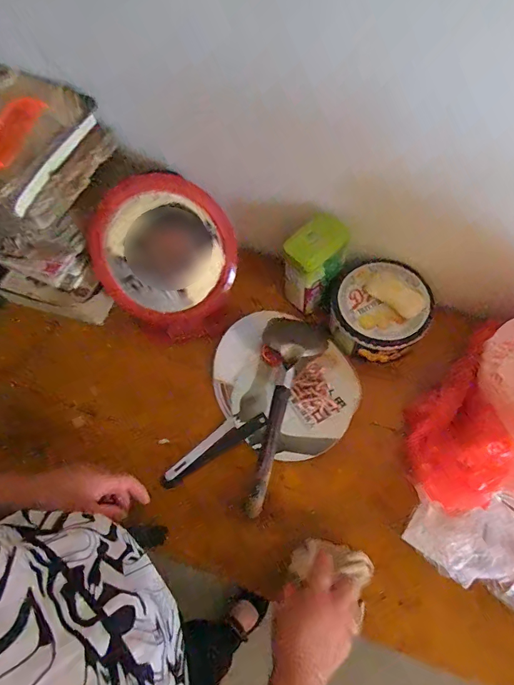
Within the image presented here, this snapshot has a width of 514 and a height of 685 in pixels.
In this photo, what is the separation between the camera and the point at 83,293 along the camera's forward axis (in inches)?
25.87

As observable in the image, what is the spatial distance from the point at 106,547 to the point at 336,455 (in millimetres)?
314

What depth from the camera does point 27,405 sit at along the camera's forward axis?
62.8 centimetres

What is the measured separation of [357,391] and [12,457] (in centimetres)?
51.7

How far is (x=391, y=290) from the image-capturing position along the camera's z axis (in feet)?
1.914

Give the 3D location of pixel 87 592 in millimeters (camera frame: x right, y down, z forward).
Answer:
(-124, 184, 273)

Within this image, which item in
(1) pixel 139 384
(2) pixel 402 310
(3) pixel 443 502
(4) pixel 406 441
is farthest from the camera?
(1) pixel 139 384

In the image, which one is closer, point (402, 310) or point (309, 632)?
point (309, 632)

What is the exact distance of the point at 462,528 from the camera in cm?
43.8

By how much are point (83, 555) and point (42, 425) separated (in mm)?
354

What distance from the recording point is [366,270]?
1.950 ft

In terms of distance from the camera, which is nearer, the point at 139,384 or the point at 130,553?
the point at 130,553

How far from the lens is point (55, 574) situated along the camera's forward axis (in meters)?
0.265

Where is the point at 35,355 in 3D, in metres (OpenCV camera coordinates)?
(-0.347, 0.026, 0.650)

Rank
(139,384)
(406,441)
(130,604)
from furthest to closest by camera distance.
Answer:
(139,384) > (406,441) > (130,604)

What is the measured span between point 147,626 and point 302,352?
369 millimetres

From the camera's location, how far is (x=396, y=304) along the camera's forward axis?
0.577 m

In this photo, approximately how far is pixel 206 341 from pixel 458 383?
38.2cm

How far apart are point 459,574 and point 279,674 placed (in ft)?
0.801

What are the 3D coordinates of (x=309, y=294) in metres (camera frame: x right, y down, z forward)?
(0.081, -0.068, 0.602)

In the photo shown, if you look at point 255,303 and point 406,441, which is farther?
point 255,303

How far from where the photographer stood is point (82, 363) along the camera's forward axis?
64.3cm

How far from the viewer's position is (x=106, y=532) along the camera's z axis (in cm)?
35.9
